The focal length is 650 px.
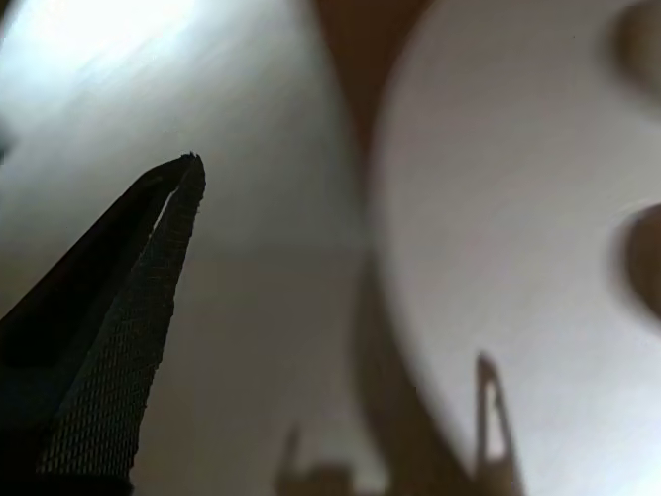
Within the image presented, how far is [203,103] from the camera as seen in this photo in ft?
4.774

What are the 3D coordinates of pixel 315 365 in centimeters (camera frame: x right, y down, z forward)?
(-2.3, 20.2, 113.4)

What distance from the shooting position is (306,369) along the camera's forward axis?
1136 millimetres

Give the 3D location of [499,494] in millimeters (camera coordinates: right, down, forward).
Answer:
(80, 115, 301)

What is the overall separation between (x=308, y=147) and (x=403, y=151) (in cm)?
95.7

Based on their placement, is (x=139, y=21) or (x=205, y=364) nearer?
(x=205, y=364)

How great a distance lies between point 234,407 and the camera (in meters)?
1.136

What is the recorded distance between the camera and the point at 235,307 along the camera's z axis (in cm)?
121.7

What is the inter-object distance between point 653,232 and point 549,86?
0.120 meters

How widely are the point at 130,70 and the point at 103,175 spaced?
0.291 meters

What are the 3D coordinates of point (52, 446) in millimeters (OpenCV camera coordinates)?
(-30, 22, 74)

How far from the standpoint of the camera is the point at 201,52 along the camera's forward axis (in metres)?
1.529

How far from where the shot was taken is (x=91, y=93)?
1.540 metres

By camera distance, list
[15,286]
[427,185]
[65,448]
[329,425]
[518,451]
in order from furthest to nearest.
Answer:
[15,286], [329,425], [427,185], [518,451], [65,448]

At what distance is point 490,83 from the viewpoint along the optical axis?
0.414 meters

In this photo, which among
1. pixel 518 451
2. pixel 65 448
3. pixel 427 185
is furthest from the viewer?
pixel 427 185

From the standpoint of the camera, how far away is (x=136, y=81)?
5.005ft

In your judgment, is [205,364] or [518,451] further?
[205,364]

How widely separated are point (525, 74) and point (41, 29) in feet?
5.273

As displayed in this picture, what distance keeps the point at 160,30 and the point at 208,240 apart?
24.71 inches

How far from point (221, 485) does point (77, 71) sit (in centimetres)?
104.5

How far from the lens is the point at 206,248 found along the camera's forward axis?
1.280 metres
